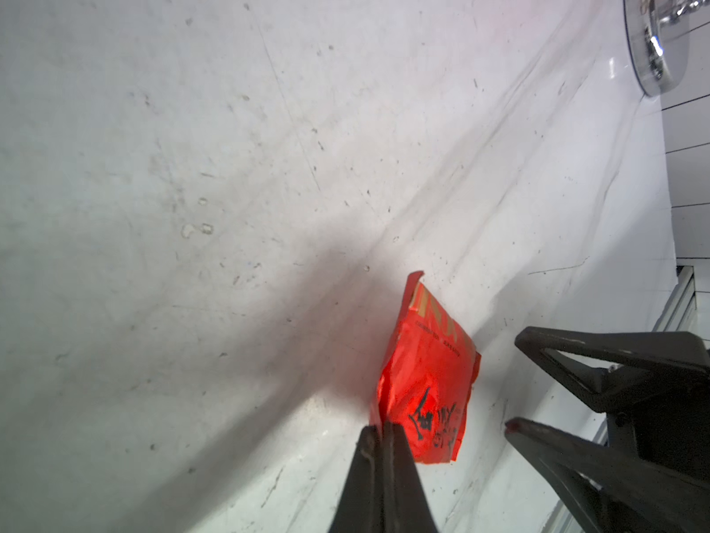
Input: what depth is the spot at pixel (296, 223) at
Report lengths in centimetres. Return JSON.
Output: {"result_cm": 11.0}
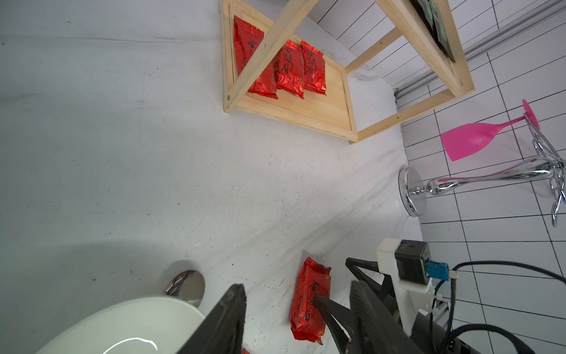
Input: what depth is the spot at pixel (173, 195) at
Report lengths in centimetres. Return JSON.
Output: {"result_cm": 21.7}
